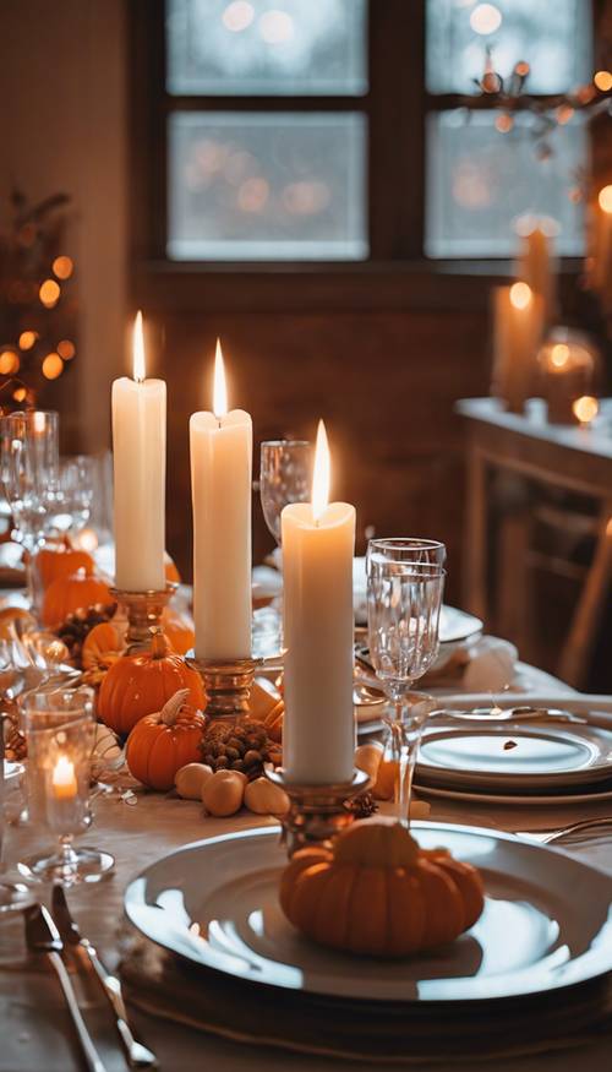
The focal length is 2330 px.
Estimate the distance between the camera and the brass candlestick holder located at x=316, y=809. I need it in meters. Its depth is about 1.46 m.
Length of the stemmed glass located at x=403, y=641, in meters? I make the stemmed glass located at x=403, y=641 about 0.20 m.
distance from the pine cone located at x=239, y=747 to the brass candlestick holder located at x=316, y=809, in meters? ~0.30 m
For my lab report, what is the width of the brass candlestick holder located at x=316, y=809, in meters? Somewhere near 0.06 m.
How long is it, the decorative gourd located at x=381, y=893, in meters? Maybe 0.12 m.
need width of the tall white candle located at x=318, y=632
I need it in meters. 0.04 m
Not the length, the width: how wide is the stemmed glass located at x=403, y=641, in meters? I'd put it at 0.05 m.
Which has the larger depth value, the decorative gourd located at x=381, y=893 or the stemmed glass located at x=403, y=641? the stemmed glass
